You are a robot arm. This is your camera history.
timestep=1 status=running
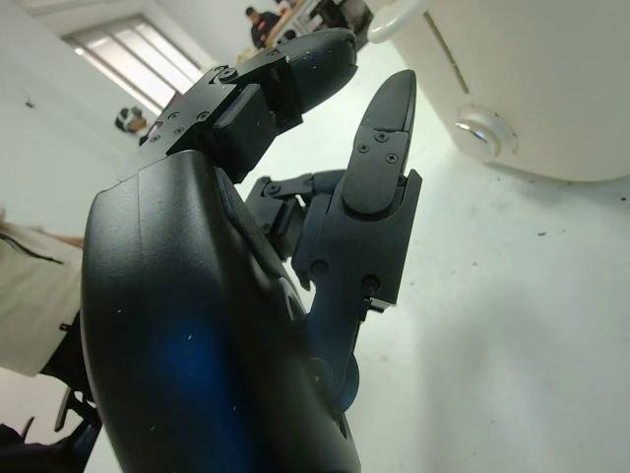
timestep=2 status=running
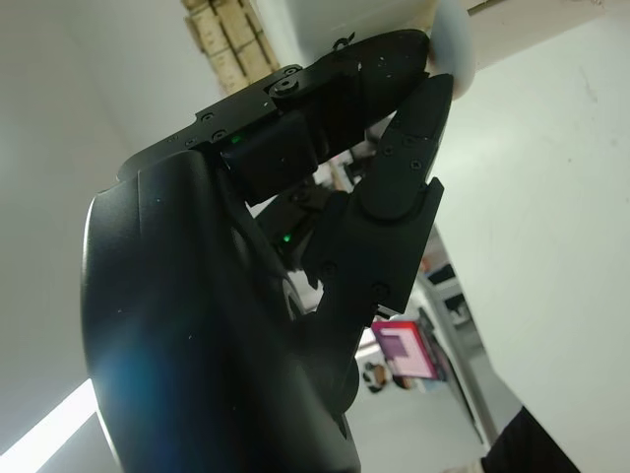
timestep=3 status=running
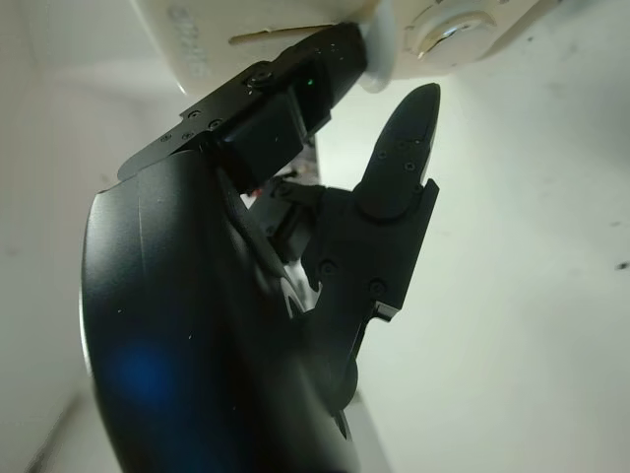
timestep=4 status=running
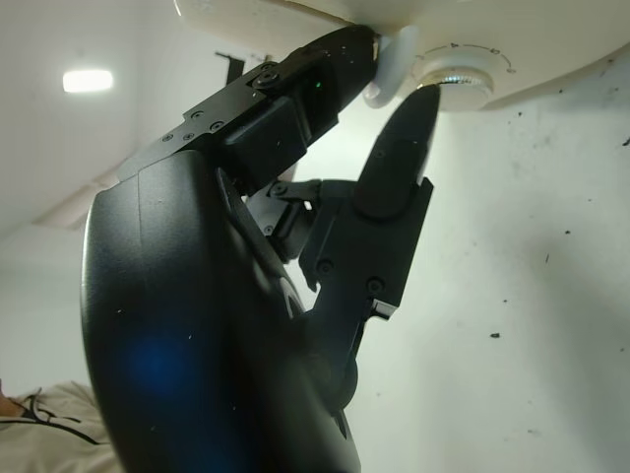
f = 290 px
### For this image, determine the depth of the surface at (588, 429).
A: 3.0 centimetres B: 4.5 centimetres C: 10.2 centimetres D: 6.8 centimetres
C

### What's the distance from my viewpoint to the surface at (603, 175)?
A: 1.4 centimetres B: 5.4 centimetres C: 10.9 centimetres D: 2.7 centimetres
C

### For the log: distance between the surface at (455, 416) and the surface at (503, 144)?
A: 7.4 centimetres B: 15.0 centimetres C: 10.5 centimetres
B

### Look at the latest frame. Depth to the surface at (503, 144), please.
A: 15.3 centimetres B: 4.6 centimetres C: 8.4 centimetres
A

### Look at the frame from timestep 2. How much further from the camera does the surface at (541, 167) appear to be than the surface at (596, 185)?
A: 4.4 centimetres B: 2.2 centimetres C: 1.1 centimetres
A

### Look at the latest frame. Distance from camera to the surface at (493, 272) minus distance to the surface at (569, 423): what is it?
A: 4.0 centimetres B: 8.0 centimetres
A

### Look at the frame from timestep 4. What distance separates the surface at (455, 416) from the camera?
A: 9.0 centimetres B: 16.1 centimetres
B

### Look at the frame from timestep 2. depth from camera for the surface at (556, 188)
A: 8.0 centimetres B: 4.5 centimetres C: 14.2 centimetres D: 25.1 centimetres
D

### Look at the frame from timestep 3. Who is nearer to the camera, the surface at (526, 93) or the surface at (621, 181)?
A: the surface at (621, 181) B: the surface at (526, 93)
A

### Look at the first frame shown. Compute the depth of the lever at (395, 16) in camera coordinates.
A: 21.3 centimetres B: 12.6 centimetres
B

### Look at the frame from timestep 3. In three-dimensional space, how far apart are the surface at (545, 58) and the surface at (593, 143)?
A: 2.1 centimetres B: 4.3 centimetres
B

